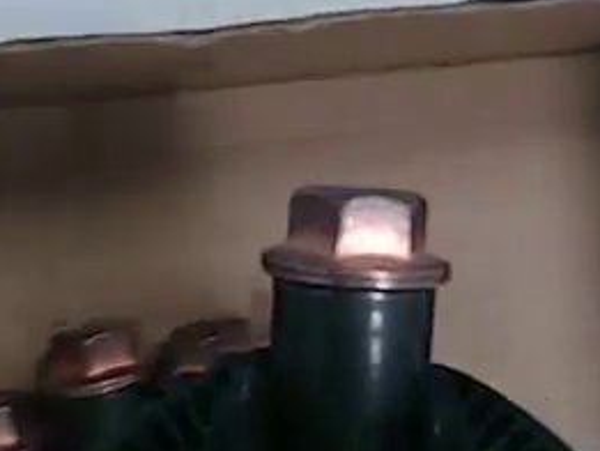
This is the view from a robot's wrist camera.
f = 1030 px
Q1. State how much farther from the camera the point at <465, 350> is than the point at <265, 424>.
A. 59 mm B. 40 mm C. 129 mm D. 87 mm
A1. A

Q2. State how much farther from the camera the point at <557, 93> is than the point at <1, 67>.
A. 18 mm B. 28 mm C. 44 mm
A2. B

Q3. Camera distance of the point at <339, 173>?
A. 190 mm B. 279 mm
A3. A

Q4. Looking at this photo, what's the depth of the point at <56, 148>?
A. 343 mm B. 192 mm C. 60 mm D. 108 mm
A4. B

